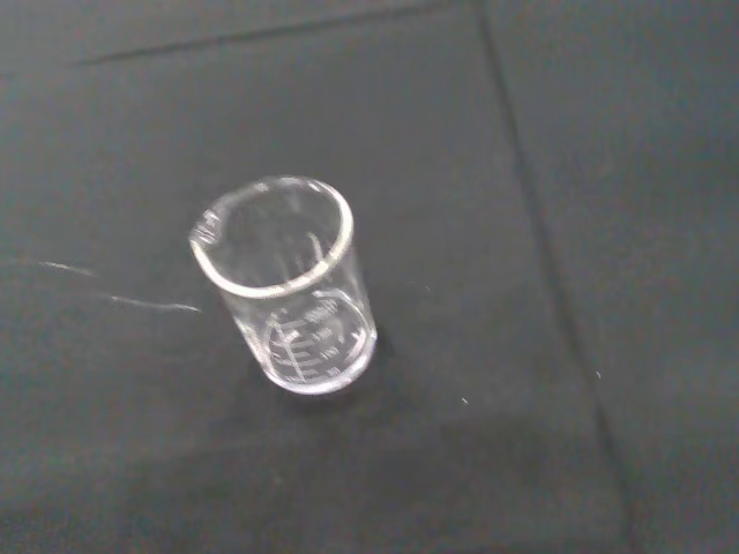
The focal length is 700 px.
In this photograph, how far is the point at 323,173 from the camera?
0.464 meters

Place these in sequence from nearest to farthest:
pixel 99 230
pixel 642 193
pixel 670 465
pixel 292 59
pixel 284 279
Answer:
pixel 670 465
pixel 284 279
pixel 642 193
pixel 99 230
pixel 292 59

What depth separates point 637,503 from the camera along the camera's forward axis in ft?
1.028

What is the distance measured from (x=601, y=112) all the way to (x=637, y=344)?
0.175m

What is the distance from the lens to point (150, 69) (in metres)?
0.560

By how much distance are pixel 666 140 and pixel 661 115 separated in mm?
22

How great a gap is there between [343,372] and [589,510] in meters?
0.133

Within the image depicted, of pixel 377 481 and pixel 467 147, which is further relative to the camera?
pixel 467 147

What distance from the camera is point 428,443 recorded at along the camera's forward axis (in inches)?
13.52

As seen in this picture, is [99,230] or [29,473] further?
[99,230]

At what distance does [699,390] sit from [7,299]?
15.58 inches

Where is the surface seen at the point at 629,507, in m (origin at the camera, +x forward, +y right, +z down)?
(0.313, 0.113, 0.101)

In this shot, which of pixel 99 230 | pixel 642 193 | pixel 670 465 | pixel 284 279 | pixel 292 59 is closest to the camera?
pixel 670 465

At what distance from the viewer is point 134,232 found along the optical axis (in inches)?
18.00

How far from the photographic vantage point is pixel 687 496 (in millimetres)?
312

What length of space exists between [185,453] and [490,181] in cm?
23.8

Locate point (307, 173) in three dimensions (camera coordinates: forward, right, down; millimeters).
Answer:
(467, -43, -69)

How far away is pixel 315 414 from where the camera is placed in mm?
361

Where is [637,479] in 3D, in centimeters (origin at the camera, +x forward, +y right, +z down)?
(31.9, 11.9, 9.1)

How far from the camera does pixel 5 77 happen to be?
1.914 feet

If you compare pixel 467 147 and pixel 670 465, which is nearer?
pixel 670 465

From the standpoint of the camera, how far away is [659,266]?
0.385 metres

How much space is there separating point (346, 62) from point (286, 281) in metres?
0.236
